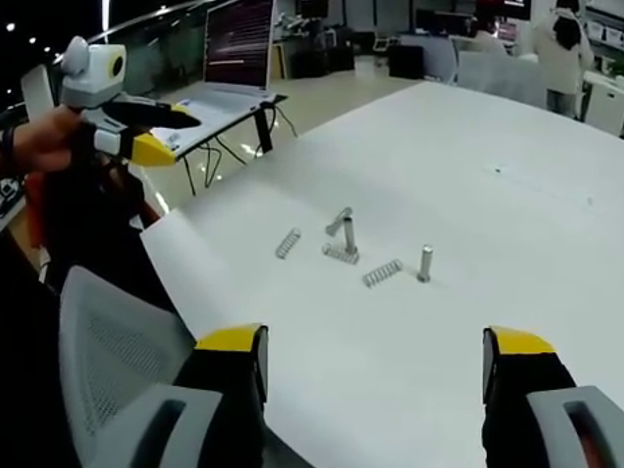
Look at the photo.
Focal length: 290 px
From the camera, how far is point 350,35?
I'd say 452 cm.
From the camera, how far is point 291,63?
I'd say 444 cm.
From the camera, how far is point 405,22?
I'd say 398 cm.
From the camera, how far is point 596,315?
I'd say 22 cm.
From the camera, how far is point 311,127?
I'd say 277 cm.
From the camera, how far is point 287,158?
I'd say 64 cm.
